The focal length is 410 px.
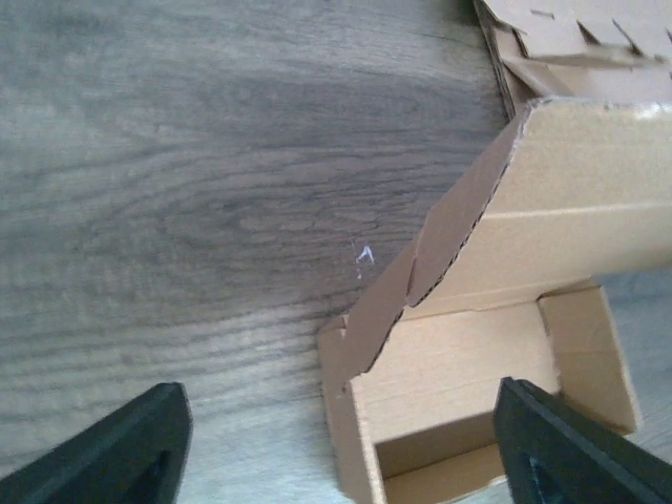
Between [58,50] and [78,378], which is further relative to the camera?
[58,50]

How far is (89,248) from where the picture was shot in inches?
8.64

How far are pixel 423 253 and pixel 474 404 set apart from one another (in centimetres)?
19.8

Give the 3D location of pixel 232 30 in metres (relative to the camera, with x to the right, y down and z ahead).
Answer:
(-0.075, -0.155, 0.282)

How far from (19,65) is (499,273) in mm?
288

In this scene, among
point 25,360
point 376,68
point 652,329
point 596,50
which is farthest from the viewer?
point 596,50

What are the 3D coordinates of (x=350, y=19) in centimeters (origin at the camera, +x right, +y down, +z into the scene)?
(0.8, -18.5, 32.0)

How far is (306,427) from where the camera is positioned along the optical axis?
0.766 feet

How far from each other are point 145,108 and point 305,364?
0.598 feet

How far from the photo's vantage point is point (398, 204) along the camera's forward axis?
292 mm

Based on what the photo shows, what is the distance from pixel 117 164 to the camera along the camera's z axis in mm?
235

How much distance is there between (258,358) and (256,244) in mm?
68

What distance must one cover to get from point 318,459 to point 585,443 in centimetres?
19.7

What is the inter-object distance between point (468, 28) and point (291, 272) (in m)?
0.279

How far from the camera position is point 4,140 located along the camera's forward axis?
0.219 m

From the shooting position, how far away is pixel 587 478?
6.1 centimetres

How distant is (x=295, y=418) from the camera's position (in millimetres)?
233

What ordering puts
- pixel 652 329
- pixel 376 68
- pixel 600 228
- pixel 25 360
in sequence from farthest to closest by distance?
pixel 652 329
pixel 376 68
pixel 25 360
pixel 600 228

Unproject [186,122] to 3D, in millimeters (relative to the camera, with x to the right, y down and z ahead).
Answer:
(-96, -83, 255)

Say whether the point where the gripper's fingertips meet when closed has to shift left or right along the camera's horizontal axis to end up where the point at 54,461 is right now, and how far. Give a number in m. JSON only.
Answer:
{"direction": "left", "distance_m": 0.042}

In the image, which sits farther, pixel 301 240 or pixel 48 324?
pixel 301 240

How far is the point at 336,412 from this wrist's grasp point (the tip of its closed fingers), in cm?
14.0

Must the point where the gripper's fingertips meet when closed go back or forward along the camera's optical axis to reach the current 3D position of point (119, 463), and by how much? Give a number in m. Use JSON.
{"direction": "back", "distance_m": 0.028}

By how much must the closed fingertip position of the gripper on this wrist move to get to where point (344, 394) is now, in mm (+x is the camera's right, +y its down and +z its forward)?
(2, 36, 115)

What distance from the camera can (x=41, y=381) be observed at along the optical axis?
0.198m

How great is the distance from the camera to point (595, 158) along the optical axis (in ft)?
0.358

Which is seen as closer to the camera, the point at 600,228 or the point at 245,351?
the point at 600,228
